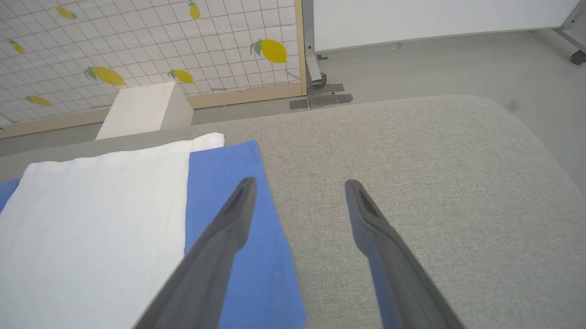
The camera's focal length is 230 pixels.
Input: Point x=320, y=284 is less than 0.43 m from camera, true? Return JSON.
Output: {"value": true}
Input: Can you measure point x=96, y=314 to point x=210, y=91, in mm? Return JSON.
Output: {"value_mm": 781}
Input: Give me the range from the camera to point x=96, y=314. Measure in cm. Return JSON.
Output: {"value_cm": 22.6}
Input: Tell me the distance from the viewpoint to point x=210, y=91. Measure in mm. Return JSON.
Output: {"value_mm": 863}
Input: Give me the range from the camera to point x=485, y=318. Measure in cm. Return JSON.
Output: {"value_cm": 20.6}
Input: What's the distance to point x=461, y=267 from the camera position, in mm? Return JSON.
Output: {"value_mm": 230}
